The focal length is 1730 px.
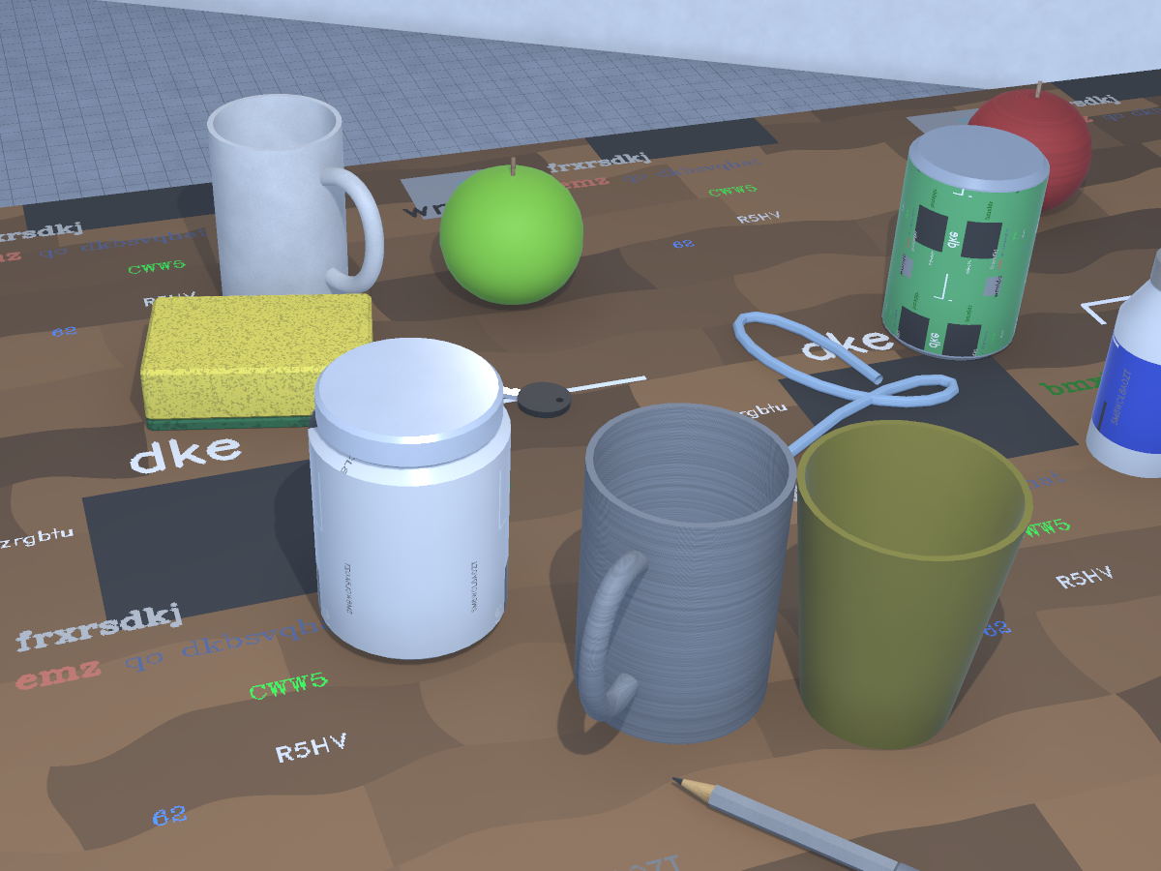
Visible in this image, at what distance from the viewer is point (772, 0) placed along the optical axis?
3.411m

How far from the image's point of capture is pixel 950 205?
899 mm

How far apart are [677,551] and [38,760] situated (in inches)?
10.51

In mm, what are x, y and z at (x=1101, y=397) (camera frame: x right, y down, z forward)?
(262, -19, 870)

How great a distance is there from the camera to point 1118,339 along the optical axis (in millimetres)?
847

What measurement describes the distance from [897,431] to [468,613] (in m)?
0.193

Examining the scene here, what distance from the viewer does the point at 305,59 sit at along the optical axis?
3429 mm

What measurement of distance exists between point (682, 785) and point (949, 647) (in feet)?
0.384

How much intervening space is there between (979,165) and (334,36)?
2.804 metres

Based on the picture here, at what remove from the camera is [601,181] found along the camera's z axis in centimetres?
111.1

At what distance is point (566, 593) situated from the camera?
30.65 inches

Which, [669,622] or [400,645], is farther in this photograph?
[400,645]

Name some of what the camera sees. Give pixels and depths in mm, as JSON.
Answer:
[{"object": "key", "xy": [541, 399], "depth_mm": 898}]

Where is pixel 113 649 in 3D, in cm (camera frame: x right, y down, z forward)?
(-19.9, 9.1, 73.7)

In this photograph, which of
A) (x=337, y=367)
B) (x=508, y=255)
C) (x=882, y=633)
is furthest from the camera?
(x=508, y=255)

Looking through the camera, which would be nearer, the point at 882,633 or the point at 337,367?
the point at 882,633

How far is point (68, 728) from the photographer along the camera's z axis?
0.698 metres

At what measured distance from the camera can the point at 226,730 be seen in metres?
0.701
